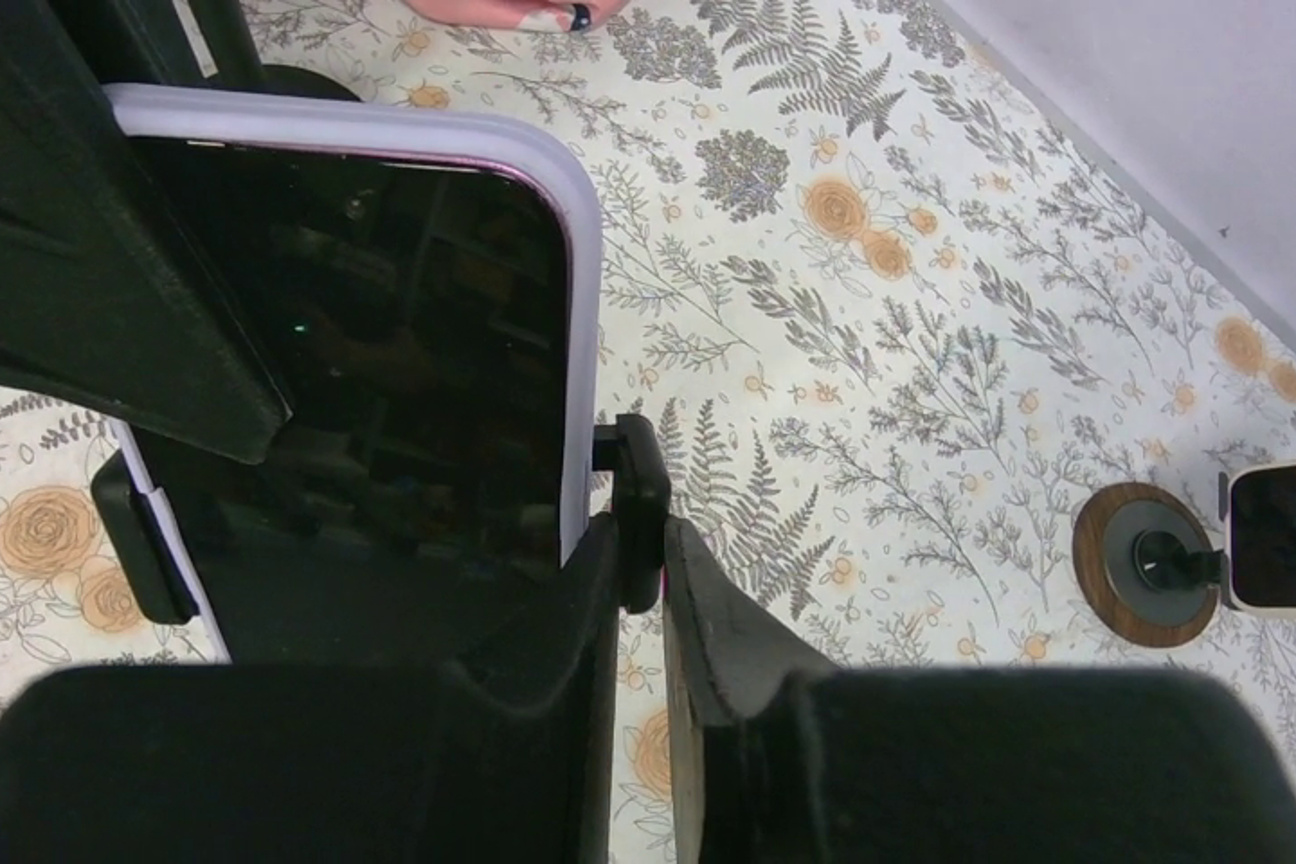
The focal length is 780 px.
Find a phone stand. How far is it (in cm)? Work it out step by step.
Position in the image: (1149, 566)
Edges: (1093, 495), (1196, 634)
Size in the image = sqrt((1196 - 1093)^2 + (634 - 495)^2) = 173 px
Actual size: about 9.4 cm
Depth = focal length * actual size / size in the image = 780 * 9.4 / 173 = 42.4 cm
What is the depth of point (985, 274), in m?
0.474
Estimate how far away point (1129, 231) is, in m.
0.512
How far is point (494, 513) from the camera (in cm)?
13.0
